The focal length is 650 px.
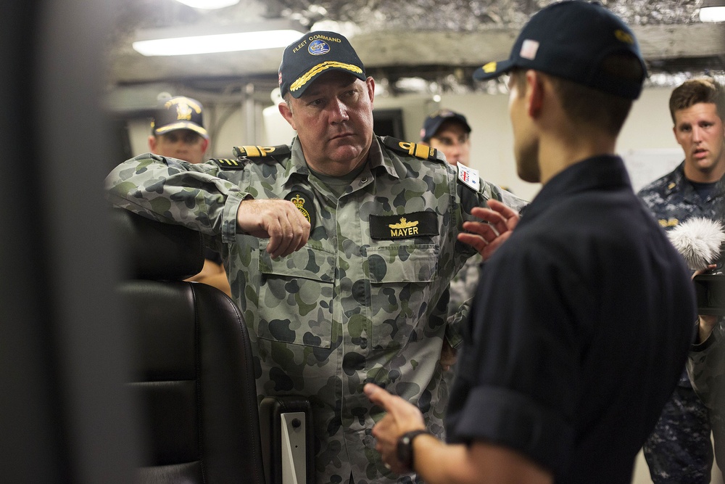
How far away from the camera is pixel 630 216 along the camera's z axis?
2.39 feet

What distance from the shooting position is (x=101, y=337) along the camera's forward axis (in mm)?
361

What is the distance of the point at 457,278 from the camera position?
2.69 m

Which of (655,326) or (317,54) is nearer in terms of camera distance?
(655,326)

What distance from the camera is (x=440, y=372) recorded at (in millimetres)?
1521

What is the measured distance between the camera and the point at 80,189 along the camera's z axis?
36cm

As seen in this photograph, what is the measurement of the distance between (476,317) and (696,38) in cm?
264

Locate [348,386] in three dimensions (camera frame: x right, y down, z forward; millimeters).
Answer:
(-30, 310, 1400)

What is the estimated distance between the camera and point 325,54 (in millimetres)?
1441

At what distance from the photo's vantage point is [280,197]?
4.91ft

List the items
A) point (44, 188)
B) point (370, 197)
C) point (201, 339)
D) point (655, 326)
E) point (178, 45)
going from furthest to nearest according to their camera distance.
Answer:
point (178, 45) → point (370, 197) → point (201, 339) → point (655, 326) → point (44, 188)

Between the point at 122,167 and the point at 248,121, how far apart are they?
346 centimetres

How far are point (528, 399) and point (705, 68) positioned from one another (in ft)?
12.0

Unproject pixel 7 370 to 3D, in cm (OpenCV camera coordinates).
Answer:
(-19, 7, 35)

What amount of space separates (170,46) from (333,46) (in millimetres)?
3295

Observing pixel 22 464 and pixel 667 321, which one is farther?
pixel 667 321

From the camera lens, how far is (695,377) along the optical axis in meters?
1.49

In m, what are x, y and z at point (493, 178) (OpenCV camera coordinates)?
(0.90, -0.44, 4.50)

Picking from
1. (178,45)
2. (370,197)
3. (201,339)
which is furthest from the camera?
(178,45)

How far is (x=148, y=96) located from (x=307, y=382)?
100cm

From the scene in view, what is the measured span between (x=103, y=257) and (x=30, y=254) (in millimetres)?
37

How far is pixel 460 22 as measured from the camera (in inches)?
171

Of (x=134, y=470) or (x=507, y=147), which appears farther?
(x=507, y=147)
